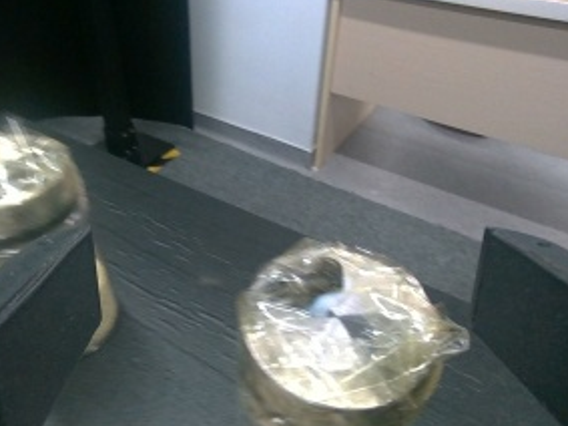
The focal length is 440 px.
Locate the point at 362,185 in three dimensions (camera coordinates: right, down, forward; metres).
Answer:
(0.311, -0.108, 1.804)

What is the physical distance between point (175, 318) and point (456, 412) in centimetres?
16.0

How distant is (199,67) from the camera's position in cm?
190.4

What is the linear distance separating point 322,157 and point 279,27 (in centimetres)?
55.2

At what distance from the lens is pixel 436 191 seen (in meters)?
1.791

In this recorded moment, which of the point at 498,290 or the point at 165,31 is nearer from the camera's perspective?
the point at 498,290

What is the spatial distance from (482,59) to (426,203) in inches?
22.48

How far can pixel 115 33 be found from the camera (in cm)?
145.0

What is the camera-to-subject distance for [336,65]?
161.7 centimetres

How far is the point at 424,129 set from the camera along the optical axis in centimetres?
215.7

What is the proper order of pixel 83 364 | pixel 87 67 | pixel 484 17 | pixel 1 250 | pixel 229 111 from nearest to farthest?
pixel 1 250 → pixel 83 364 → pixel 484 17 → pixel 87 67 → pixel 229 111

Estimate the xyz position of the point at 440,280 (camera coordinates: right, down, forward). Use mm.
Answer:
(494, 215, 1436)

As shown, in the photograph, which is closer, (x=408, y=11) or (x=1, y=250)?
(x=1, y=250)

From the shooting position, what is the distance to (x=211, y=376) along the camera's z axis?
0.231 m

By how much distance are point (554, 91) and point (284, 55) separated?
876mm

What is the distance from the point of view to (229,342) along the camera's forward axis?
248mm

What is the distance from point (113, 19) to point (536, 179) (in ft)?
5.711

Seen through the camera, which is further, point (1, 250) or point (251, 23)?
point (251, 23)

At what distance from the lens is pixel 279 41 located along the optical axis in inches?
64.14

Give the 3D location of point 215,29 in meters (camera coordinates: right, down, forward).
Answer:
(-0.276, -0.736, 1.744)

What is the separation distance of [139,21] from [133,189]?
1421 mm

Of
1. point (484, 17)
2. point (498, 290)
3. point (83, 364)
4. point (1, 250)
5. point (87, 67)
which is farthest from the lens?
point (87, 67)

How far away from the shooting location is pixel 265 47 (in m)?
1.674
